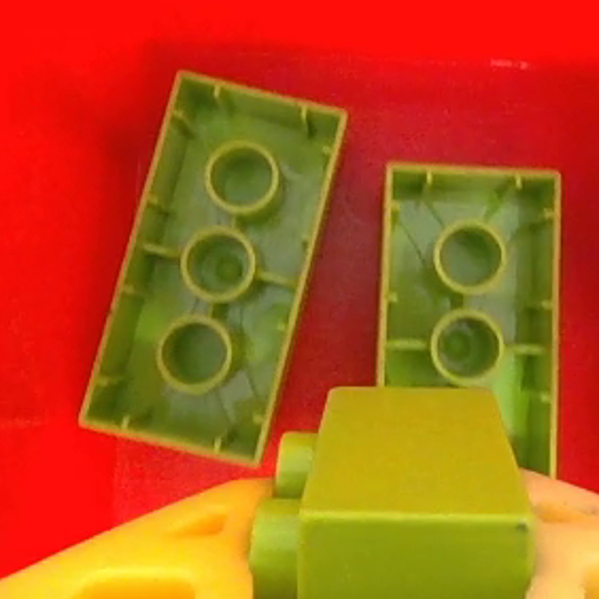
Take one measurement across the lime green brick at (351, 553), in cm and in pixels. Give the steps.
True size ≈ 2.4 cm
Edge pixels: (251, 553), (534, 553)
Size in pixels = 534 - 251 = 283 px
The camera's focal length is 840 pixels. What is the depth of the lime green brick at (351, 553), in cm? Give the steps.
Distance = focal length * true size / size in pixels = 840 * 2.4 / 283 = 7.1 cm
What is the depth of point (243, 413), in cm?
14.3
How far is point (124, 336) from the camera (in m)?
0.14
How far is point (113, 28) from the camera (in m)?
0.14
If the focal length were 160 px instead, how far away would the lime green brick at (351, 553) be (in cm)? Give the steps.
Distance = focal length * true size / size in pixels = 160 * 2.4 / 283 = 1.4 cm
